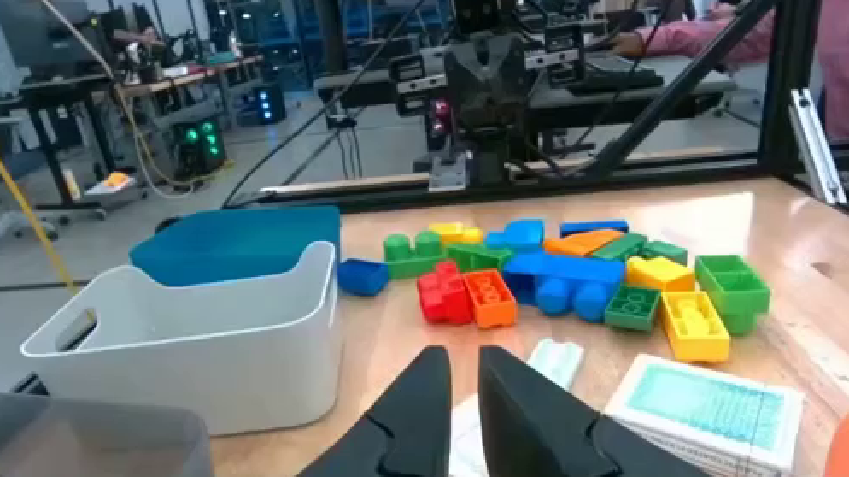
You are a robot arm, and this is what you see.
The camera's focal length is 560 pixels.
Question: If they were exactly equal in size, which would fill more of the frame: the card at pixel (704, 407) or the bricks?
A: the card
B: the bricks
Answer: A

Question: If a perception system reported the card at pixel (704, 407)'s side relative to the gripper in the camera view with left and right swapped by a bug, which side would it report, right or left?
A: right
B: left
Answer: B

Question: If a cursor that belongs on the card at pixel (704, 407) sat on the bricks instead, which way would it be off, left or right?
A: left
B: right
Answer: A

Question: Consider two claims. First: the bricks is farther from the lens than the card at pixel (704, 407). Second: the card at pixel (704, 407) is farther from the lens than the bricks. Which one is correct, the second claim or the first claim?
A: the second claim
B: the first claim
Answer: B

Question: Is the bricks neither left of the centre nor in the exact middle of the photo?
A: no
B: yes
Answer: B

